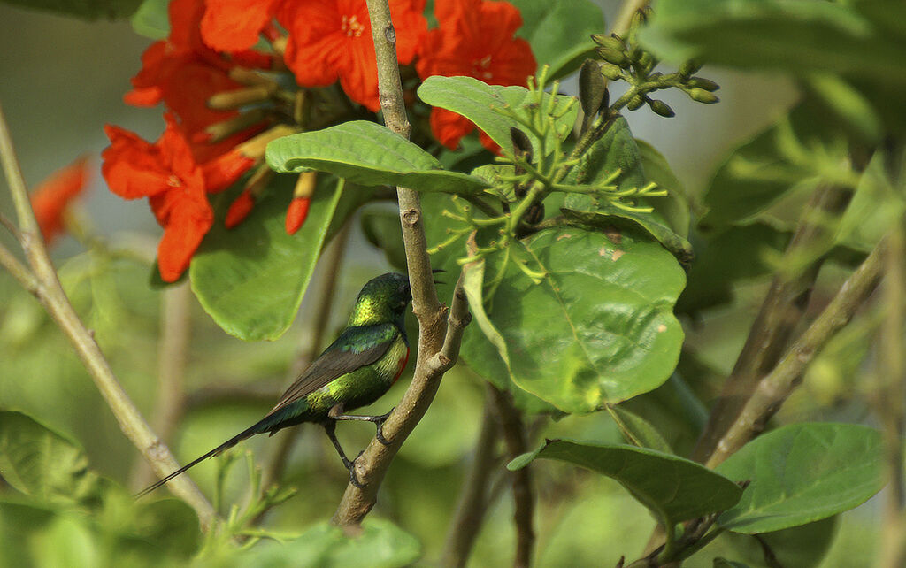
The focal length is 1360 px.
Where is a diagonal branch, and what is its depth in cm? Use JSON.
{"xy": [801, 356], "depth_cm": 45.8}
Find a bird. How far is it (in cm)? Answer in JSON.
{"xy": [342, 373], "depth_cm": 55.9}
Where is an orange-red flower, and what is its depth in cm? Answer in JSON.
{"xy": [168, 187], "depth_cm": 48.4}
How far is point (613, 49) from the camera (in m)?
0.392
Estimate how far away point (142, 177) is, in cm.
48.7
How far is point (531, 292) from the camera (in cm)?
43.2
